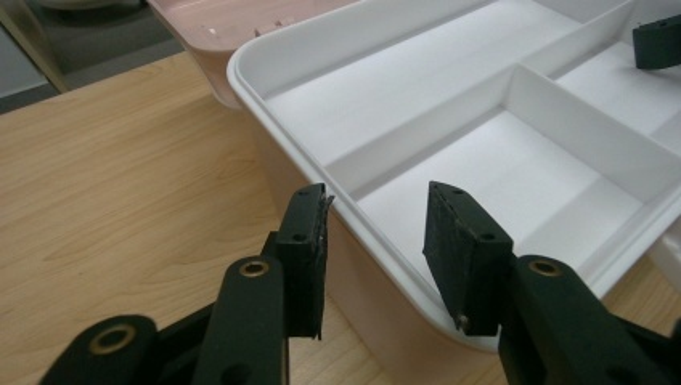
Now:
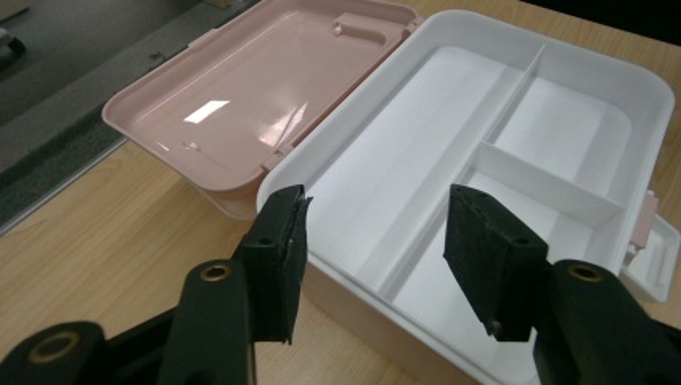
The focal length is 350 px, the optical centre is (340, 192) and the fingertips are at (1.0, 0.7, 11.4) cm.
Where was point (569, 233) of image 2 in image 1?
[603, 203]
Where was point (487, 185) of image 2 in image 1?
[513, 127]
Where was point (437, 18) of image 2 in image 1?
out of view
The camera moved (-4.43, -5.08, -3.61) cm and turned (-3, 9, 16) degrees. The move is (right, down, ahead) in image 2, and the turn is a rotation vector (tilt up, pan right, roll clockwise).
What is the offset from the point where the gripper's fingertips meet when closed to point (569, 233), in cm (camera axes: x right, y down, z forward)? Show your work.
Same point in image 1: (603, 203)
Lens distortion: small
Corrected for the turn = (603, 203) rotated by (3, -9, -16) degrees = (518, 126)
Disparity in y = 126 - 233 = -107 px
Pixels from centre = 126 - 192 = -66 px
Depth = (focal length × move down - pixels from centre × move ahead) / disparity = (350 × (-5.08) - (-66) × (-3.61)) / (-107) = (-1778 - 238.26) / (-107) = -2016.26 / (-107) = 18.8 cm
Right of the camera = (x - centre x) × depth / focal length = (569 - 340) × 18.8 / 350 = 12.3 cm
Down from the camera = (y - centre y) × depth / focal length = (233 - 192) × 18.8 / 350 = 2.2 cm
From the fingertips = (right, down, depth) - fingertips = (12.3, 2.2, 18.8) - (1.0, 0.7, 11.4) = (11.3, 1.5, 7.4) cm
If I closed now, would that point be between the fingertips? no
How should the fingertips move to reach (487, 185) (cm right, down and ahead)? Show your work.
Same point in image 1: (513, 127)
Lens distortion: small
Corrected for the turn = (513, 127) rotated by (3, -9, -16) degrees = (426, 76)
Disparity in y = 76 - 185 = -109 px
Pixels from centre = 76 - 192 = -116 px
Depth = (focal length × move down - pixels from centre × move ahead) / disparity = (350 × (-5.08) - (-116) × (-3.61)) / (-109) = (-1778 - 418.76) / (-109) = -2196.76 / (-109) = 20.2 cm
Right of the camera = (x - centre x) × depth / focal length = (487 - 340) × 20.2 / 350 = 8.5 cm
Down from the camera = (y - centre y) × depth / focal length = (185 - 192) × 20.2 / 350 = -0.4 cm
From the fingertips = (right, down, depth) - fingertips = (8.5, -0.4, 20.2) - (1.0, 0.7, 11.4) = (7.5, -1.1, 8.8) cm
If I closed now, would that point be between the fingertips? no
